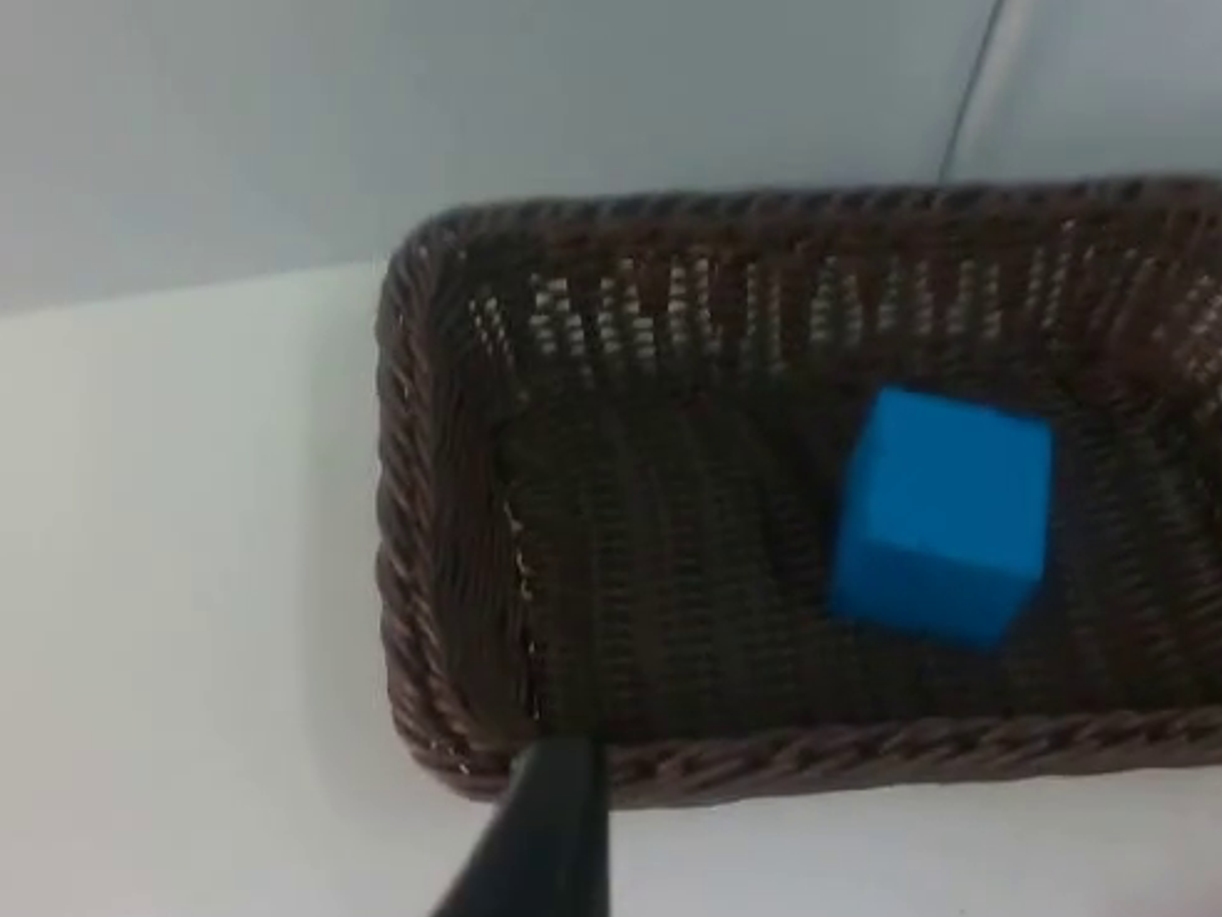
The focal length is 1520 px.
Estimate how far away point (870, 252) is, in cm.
48.0
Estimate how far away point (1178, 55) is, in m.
0.564
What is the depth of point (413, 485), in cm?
41.0
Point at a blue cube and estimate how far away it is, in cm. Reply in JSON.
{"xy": [942, 515], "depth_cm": 41.1}
